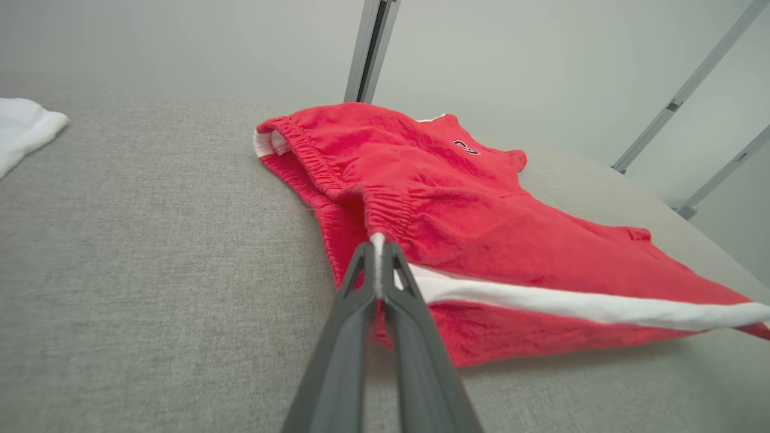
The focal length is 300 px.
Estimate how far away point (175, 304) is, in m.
0.133
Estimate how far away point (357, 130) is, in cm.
23.8
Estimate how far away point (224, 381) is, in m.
0.119
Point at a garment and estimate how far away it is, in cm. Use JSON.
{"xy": [544, 283], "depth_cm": 14.9}
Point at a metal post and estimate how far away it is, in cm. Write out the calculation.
Pixel: (370, 41)
Opposite edges: (355, 46), (384, 53)
Apparent span = sqrt((384 - 355)**2 + (53 - 46)**2) = 30 px
Physical span ~ 6.5 cm
Distance = focal length * physical span / apparent span = 300 * 6.5 / 30 = 65.0 cm
